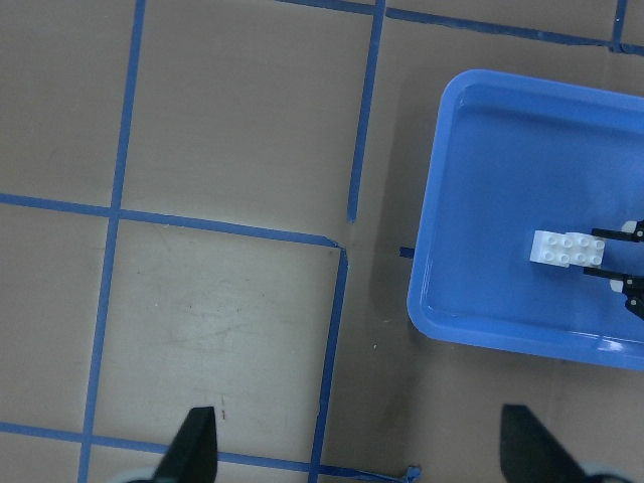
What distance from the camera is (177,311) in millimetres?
484

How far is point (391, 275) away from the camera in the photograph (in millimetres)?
484

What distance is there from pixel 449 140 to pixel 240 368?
0.319 m

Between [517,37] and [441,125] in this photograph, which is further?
[517,37]

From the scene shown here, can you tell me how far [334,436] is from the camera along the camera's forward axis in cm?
49.1

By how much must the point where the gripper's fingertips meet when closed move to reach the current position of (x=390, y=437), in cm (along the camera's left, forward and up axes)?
(-5.8, 33.2, -14.7)

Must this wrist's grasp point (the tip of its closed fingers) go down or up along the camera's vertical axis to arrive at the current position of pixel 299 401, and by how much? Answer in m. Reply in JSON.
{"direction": "down", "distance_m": 0.109}

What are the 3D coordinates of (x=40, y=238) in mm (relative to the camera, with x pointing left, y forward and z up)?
(292, 479, 5)

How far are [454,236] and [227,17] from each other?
320 mm

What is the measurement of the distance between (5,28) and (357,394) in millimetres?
520

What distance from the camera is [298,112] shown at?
1.562 feet

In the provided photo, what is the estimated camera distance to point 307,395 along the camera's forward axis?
0.489 metres

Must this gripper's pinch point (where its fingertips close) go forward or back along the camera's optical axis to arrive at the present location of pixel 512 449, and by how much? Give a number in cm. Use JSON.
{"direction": "back", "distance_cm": 2.5}

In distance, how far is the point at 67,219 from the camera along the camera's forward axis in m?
0.478

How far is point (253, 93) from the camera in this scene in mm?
475

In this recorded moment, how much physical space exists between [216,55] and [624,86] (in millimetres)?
418

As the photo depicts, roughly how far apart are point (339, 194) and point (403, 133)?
90 mm

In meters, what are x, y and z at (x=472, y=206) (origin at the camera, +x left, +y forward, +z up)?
(-0.152, 0.480, 0.038)

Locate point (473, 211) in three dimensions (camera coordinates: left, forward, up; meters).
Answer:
(-0.153, 0.480, 0.033)

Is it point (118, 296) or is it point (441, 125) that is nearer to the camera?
point (441, 125)

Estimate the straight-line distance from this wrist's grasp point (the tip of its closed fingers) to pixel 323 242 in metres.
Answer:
0.327

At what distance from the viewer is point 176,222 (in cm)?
48.0

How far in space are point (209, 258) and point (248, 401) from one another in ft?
0.512

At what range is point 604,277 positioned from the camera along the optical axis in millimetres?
454
